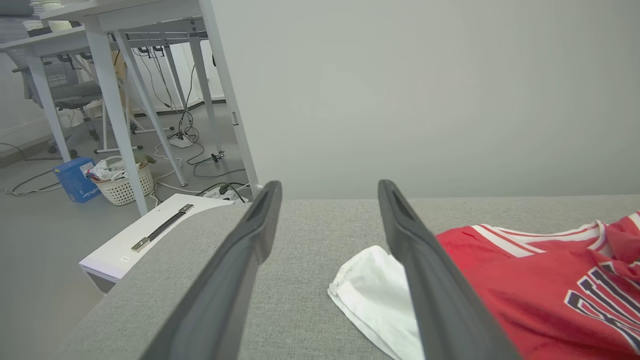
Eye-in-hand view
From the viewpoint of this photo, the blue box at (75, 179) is 115cm away.
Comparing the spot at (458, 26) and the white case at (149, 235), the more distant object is the white case at (149, 235).
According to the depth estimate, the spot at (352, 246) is 29cm from the camera.
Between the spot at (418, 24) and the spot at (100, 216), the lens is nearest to the spot at (418, 24).
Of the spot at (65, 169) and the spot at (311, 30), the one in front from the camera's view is the spot at (311, 30).
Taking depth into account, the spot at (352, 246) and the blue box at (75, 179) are 151cm apart.
